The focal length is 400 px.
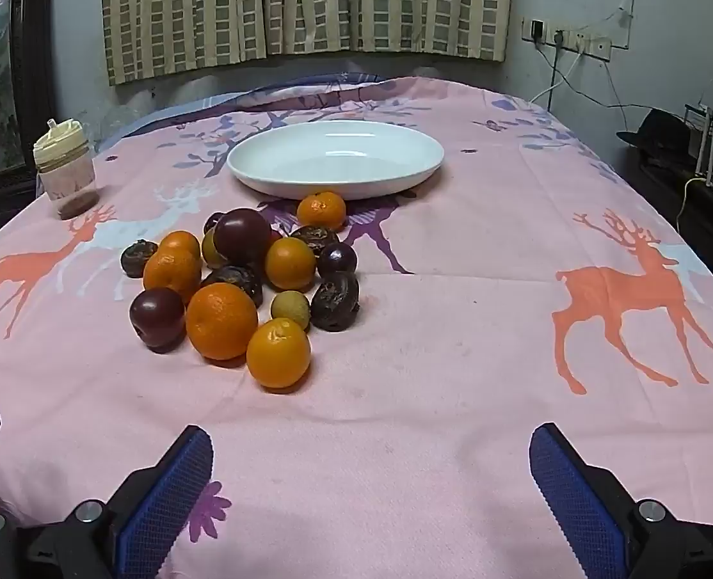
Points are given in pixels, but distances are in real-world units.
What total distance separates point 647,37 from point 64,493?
5.805ft

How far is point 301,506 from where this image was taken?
5.71 inches

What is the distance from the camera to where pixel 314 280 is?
0.29 meters

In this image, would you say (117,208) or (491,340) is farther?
(117,208)

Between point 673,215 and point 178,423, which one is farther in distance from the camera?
point 673,215

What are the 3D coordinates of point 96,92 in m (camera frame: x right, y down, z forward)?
(-1.116, -0.865, 1.264)

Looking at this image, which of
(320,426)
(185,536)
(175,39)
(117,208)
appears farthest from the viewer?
(175,39)

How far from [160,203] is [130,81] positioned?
1242 millimetres

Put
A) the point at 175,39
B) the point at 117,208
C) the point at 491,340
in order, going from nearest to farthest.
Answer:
the point at 491,340, the point at 117,208, the point at 175,39

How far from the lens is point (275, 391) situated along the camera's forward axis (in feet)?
0.68

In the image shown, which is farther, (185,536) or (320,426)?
(320,426)

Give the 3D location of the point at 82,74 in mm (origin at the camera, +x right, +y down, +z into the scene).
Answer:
(-1188, -954, 1208)

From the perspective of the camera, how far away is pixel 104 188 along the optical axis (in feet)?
1.61

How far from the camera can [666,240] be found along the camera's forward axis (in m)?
0.34

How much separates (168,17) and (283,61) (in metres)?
0.49

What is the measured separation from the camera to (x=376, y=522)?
139 millimetres

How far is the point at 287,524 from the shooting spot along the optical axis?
0.454ft

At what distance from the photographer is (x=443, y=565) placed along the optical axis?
12.4 cm

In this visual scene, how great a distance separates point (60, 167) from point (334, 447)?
49.1 centimetres

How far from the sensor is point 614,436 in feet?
0.54

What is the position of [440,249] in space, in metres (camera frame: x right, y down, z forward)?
(0.069, -0.034, 0.324)

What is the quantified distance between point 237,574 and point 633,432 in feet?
0.68

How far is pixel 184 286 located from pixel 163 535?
0.21m
